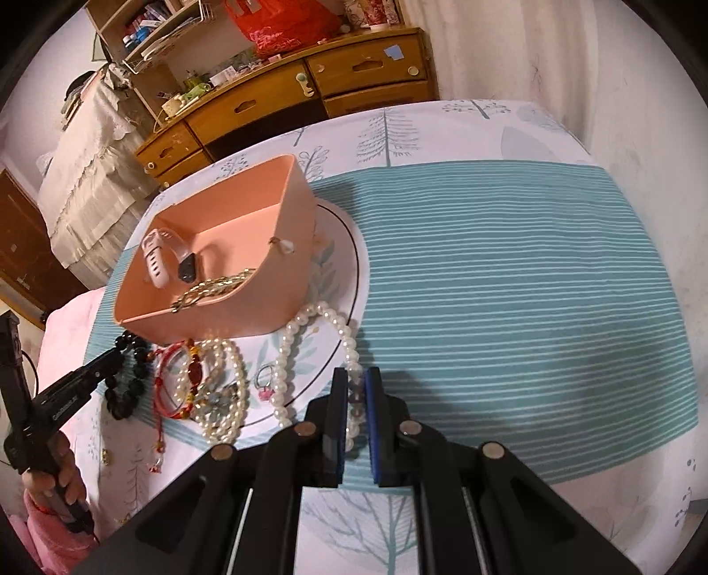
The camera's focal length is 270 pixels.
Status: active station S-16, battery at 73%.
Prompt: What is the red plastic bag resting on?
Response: The red bag is on top of the wooden desk with drawers.

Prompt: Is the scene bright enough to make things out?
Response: Yes, the scene is well lit and most things are easy to make out.

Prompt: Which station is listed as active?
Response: S-16

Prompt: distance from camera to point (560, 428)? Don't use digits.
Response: Four inches.

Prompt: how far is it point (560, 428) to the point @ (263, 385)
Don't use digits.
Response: Six inches.

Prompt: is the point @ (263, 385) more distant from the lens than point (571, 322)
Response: Yep.

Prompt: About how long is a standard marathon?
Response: About 42.2 kilometres

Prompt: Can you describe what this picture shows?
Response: A gripper is held over a bed or table with a patterned cover, where a pink-orange bin and several beaded bracelets and necklaces lie, with a wooden desk and a hand holding another gripper in the background.

